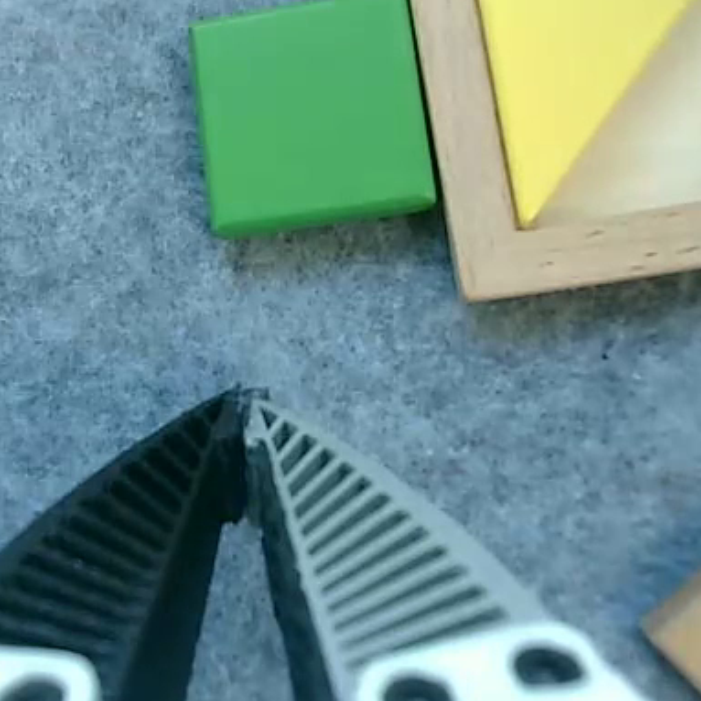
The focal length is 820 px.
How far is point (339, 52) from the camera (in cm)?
12.4
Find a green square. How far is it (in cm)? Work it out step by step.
Location: (313, 114)
Opposite edges: (198, 130), (422, 96)
Size in the image = √((422 - 198)² + (130 - 96)²) = 227 px
True size ≈ 3.4 cm
Depth = focal length · true size / size in the image = 820 · 3.4 / 227 = 12.3 cm
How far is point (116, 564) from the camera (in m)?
0.09
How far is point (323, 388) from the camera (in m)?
0.13
